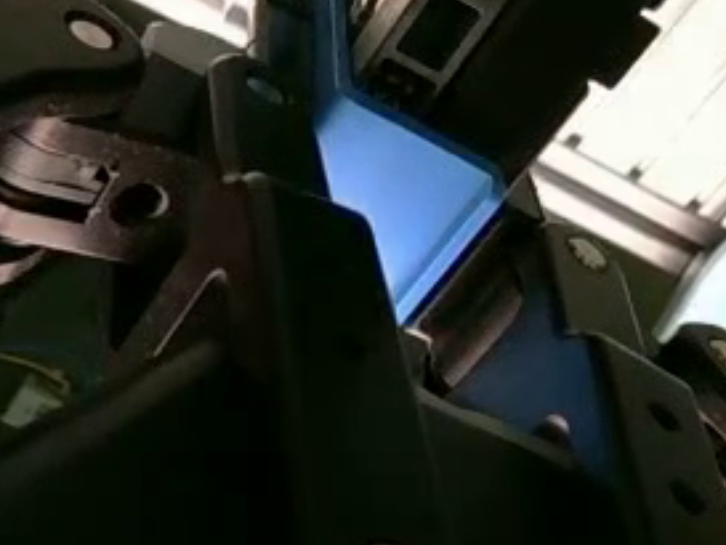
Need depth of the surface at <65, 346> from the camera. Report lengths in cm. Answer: 164.3 cm
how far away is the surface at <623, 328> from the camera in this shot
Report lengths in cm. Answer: 12.1 cm
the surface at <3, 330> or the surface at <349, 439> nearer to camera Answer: the surface at <349, 439>
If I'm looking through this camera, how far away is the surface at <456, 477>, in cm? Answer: 9.0 cm
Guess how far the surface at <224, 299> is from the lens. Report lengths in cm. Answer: 9.1 cm
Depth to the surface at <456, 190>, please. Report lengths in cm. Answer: 13.4 cm
